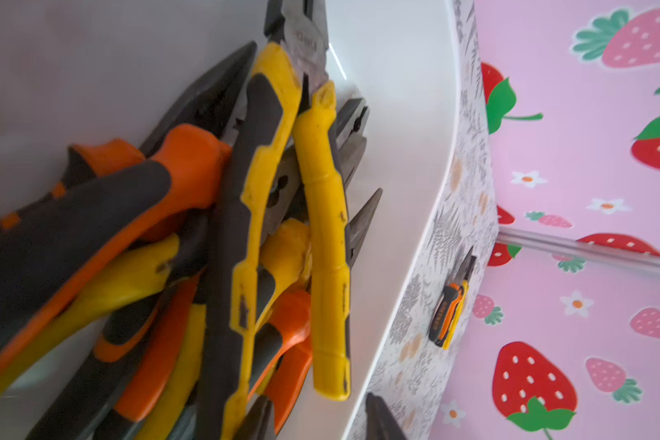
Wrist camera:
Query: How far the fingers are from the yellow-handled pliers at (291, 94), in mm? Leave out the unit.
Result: 96
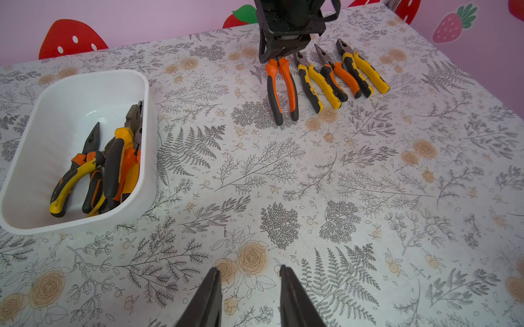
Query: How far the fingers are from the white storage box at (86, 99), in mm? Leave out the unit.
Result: 396
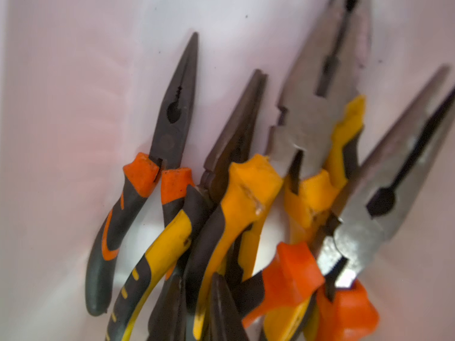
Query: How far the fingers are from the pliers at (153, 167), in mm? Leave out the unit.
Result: 58
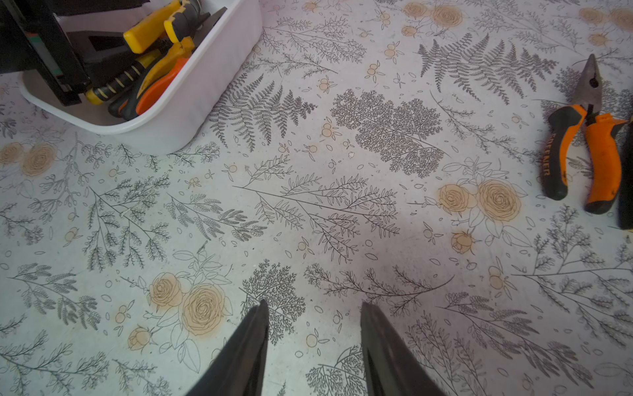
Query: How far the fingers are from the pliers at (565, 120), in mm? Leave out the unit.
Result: 296
